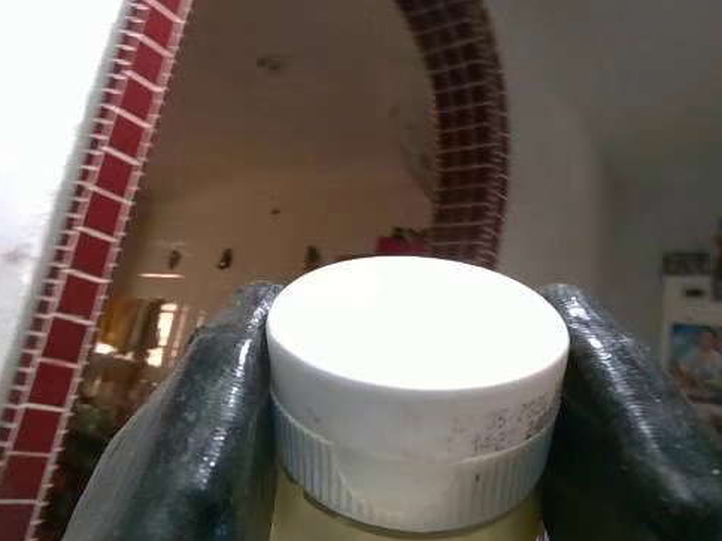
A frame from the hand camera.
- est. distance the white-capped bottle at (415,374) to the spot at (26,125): 79 cm
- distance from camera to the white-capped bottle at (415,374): 6 cm
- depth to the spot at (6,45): 71 cm
